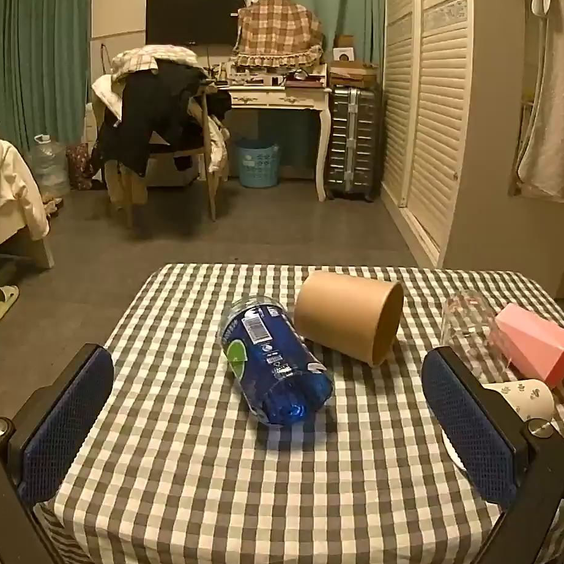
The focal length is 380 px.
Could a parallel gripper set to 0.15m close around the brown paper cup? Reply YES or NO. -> YES
